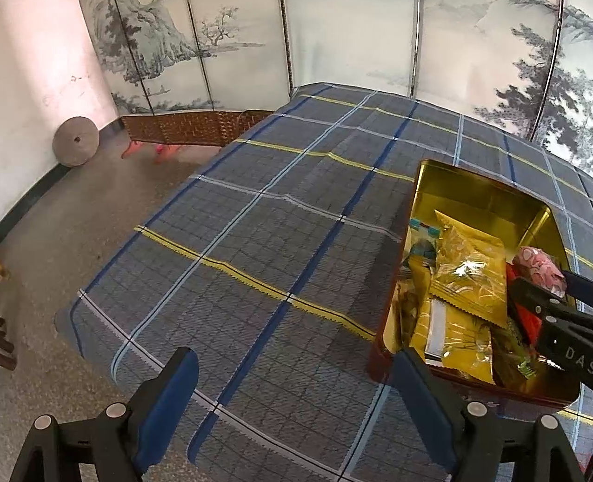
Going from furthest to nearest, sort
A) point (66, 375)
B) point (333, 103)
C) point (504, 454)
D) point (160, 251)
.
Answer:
point (66, 375), point (333, 103), point (160, 251), point (504, 454)

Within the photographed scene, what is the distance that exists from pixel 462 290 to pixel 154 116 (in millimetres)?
1951

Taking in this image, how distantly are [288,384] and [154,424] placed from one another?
5.60 inches

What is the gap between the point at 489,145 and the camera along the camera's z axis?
0.427 metres

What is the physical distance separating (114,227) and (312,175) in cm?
141.1

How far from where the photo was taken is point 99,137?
7.233ft

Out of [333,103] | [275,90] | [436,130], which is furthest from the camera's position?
[275,90]

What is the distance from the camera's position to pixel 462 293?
6.84 inches

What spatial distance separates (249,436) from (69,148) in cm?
278.8

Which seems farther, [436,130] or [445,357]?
[436,130]

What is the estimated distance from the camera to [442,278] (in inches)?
6.96

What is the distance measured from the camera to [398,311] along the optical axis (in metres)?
0.215

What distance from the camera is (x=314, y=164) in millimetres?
378

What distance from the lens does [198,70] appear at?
48.33 inches

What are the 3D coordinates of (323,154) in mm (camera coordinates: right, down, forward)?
(37, -124, 396)

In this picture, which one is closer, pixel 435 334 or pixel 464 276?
pixel 435 334

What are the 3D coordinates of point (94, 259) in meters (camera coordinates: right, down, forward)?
(-1.025, 0.066, 1.194)

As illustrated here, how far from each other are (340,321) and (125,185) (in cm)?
185.6

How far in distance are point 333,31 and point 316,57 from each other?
0.139 meters

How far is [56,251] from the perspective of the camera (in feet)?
4.207

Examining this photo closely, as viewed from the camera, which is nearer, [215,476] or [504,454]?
[504,454]

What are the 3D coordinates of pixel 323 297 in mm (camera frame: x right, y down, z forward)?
(23, 47, 239)

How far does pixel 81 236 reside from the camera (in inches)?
52.58
